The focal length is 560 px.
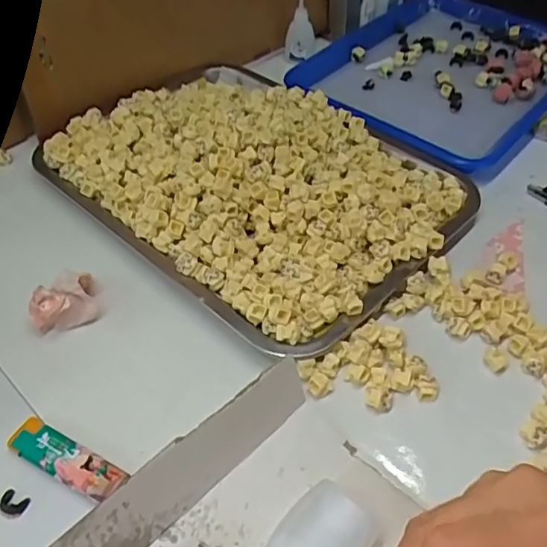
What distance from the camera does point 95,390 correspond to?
14.84 inches

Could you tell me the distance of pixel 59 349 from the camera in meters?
0.402

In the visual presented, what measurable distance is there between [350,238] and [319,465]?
181 mm

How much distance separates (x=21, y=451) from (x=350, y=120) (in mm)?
403

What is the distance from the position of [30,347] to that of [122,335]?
0.065m

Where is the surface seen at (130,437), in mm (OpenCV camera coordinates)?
(-90, 104, 355)

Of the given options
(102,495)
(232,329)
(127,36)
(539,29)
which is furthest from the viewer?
(127,36)

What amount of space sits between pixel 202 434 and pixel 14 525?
12.1cm

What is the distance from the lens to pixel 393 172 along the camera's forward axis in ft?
1.669

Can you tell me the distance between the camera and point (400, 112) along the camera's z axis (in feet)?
2.153

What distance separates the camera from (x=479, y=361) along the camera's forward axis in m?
0.400

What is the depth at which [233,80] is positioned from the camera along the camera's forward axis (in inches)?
24.88

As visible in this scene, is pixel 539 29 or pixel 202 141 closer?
pixel 202 141

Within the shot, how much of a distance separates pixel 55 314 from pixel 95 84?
546 millimetres

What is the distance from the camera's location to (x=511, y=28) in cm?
71.0

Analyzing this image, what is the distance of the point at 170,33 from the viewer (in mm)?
760

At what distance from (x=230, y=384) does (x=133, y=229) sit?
0.512ft

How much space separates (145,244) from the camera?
44.4 cm

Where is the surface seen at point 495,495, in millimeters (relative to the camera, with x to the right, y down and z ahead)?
(84, 84, 213)

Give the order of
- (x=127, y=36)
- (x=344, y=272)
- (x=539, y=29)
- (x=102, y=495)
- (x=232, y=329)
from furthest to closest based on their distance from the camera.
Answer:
(x=127, y=36), (x=539, y=29), (x=344, y=272), (x=232, y=329), (x=102, y=495)

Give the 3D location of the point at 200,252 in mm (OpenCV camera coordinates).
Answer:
(-56, -16, 432)

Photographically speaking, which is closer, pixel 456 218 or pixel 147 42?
pixel 456 218

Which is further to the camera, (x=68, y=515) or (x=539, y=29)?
(x=539, y=29)
